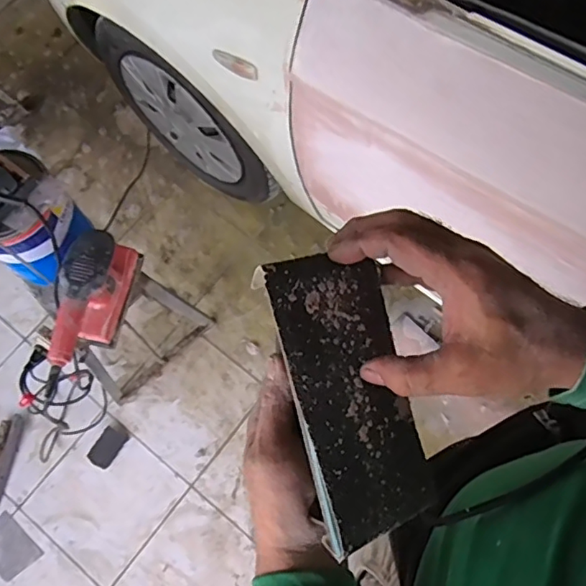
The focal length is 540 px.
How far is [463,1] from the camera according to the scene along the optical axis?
61.9cm

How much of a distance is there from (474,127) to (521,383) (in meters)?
0.465

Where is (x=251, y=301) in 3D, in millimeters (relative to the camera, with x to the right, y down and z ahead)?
(-118, 24, 1546)

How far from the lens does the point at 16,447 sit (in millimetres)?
1419

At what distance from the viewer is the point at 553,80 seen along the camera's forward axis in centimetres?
57.5

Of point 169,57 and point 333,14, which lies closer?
point 333,14

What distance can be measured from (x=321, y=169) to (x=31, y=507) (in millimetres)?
1128

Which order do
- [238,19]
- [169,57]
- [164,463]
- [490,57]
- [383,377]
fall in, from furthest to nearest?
1. [164,463]
2. [169,57]
3. [238,19]
4. [490,57]
5. [383,377]

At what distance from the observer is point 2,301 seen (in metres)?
1.605

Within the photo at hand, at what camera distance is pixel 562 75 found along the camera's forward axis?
0.568 m

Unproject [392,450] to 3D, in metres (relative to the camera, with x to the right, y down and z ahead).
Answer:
(0.065, 0.103, 0.353)

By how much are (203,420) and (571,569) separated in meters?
1.232

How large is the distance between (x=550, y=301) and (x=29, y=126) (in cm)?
192.2

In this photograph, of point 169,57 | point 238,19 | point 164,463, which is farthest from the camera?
point 164,463

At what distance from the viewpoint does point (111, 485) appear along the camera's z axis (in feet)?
4.552

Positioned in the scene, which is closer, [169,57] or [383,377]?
[383,377]

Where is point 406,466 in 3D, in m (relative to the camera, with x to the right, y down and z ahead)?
(0.075, 0.115, 0.358)

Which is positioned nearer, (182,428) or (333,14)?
(333,14)

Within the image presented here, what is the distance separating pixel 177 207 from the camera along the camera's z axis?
1.652 metres

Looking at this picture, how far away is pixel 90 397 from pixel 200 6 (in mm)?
1013

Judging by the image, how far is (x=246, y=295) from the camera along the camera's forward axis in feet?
5.137

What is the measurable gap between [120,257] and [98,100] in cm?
105.4

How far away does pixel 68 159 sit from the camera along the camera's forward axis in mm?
1751
